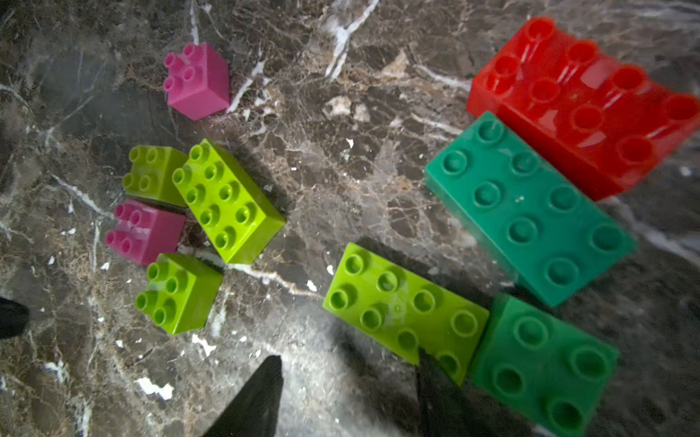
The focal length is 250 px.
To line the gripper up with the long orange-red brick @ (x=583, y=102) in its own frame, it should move 8 centimeters to the right and 9 centimeters up.
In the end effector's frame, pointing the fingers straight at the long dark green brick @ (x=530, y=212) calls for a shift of 7 centimeters to the right and 5 centimeters up.
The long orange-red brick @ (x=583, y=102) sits 12 centimeters from the gripper's fingertips.
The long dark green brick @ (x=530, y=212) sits 9 centimeters from the gripper's fingertips.
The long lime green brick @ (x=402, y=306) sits 3 centimeters from the gripper's fingertips.
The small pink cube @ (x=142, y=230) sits 14 centimeters from the gripper's fingertips.
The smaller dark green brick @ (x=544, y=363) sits 7 centimeters from the gripper's fingertips.
